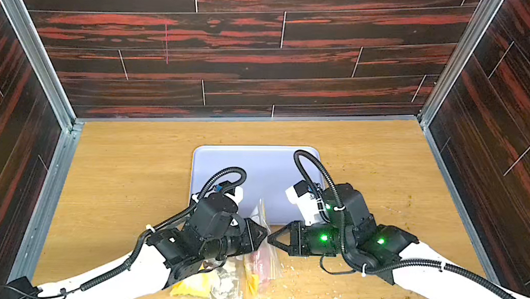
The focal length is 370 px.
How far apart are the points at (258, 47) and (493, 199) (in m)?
0.72
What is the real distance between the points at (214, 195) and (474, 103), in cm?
80.9
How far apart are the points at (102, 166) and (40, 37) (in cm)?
38.7
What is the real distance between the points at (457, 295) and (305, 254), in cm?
25.7
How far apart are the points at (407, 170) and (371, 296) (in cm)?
42.0
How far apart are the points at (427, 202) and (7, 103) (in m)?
1.13
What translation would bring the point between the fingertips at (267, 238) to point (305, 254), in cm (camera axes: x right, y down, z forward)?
6.0, 0.8, -10.0
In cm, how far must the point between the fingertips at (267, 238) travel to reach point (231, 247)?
12.7
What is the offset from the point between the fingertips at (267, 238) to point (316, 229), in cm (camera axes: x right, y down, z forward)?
8.3, -3.7, -9.2
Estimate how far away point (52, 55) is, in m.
1.07
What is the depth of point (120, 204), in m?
1.03
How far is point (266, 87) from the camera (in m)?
1.16
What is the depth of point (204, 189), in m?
0.62
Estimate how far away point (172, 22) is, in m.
0.96
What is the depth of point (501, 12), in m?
0.92
